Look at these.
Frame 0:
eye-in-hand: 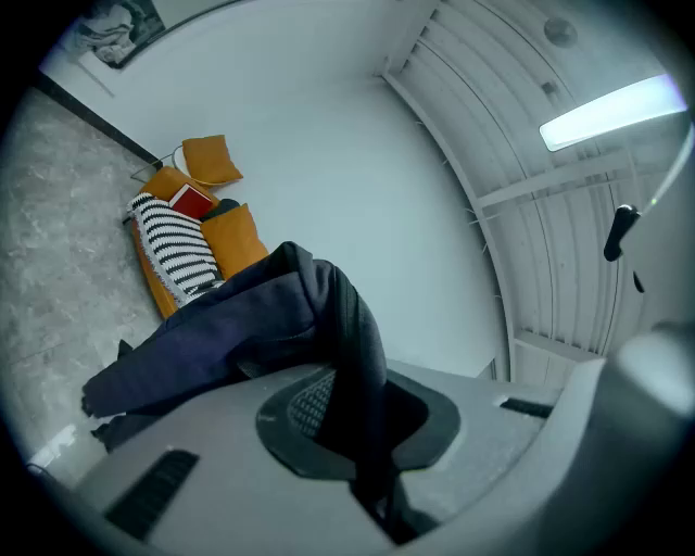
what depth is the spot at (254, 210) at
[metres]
1.22 m
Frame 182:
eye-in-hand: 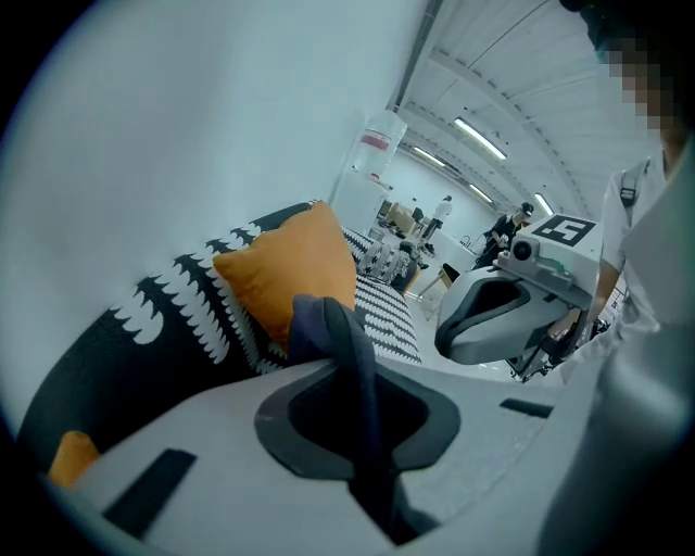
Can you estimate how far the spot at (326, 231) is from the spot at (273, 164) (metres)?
0.22 m
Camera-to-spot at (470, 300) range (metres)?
0.11 m
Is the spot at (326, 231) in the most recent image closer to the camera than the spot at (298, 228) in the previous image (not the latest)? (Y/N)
Y
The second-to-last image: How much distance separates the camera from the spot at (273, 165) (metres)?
1.21 m
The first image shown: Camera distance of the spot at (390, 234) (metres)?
1.47 m
